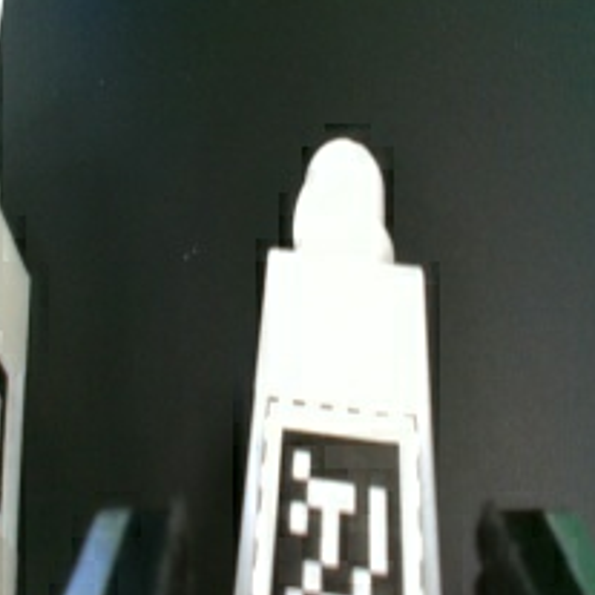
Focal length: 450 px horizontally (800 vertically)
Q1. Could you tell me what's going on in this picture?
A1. A white piece with a rounded tip and a black-and-white square marker lies on a dark surface, with blurry gripper fingers at the bottom corners and part of another pale object at the left edge.

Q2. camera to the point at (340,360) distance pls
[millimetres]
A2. 81 mm.

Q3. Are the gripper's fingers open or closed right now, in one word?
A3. Open

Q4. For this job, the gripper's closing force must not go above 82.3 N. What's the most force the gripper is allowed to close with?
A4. The gripper may close with at most 82.3 N.

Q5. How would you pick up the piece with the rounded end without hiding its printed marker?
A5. Grip it by its sides

